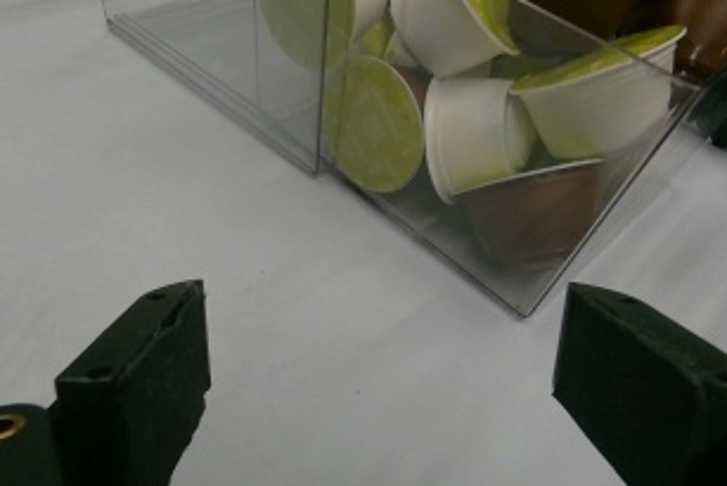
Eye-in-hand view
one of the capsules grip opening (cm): 5.2
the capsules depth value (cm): 23.3
